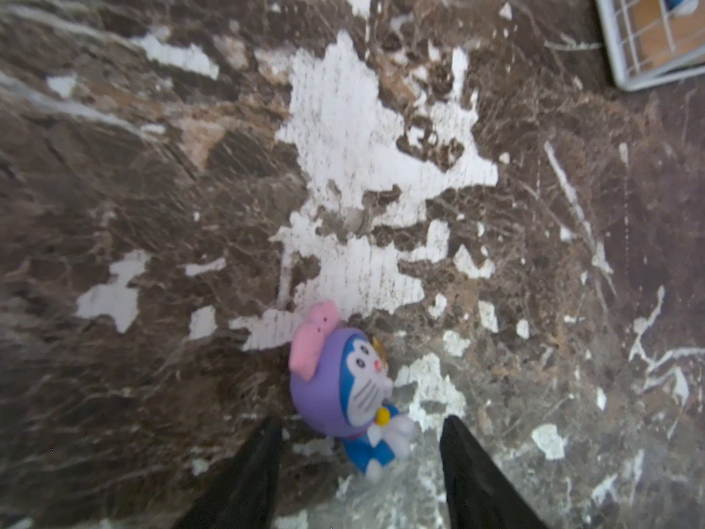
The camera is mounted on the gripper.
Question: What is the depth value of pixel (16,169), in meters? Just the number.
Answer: 0.079

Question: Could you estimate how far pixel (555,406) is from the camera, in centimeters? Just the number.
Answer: 13.9

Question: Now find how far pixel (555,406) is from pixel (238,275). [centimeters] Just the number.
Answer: 15.3

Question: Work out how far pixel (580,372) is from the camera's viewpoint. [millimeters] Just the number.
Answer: 144

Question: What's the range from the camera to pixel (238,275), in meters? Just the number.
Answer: 0.096

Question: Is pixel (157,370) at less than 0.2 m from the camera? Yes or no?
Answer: yes

